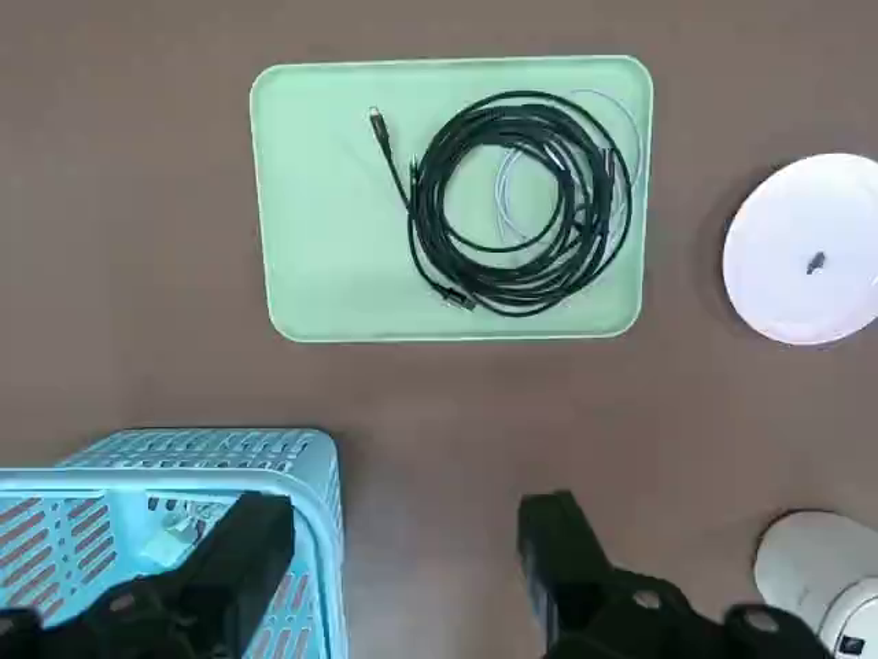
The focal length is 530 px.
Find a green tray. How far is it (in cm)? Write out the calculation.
Pixel: (331, 246)
Opposite edges: (258, 203), (648, 196)
Apparent span = sqrt((648 - 258)^2 + (203 - 196)^2) = 390 px
True span ≈ 38.3 cm
Depth = focal length * true span / apparent span = 530 * 38.3 / 390 = 52.0 cm
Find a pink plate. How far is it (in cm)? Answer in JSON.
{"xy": [808, 246], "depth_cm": 52.3}
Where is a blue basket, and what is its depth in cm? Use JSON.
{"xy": [206, 444], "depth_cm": 52.4}
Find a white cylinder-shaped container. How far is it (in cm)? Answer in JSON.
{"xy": [808, 556], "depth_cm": 53.0}
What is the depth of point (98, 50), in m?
0.50
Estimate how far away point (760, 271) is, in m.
0.53
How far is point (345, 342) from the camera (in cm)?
55.6
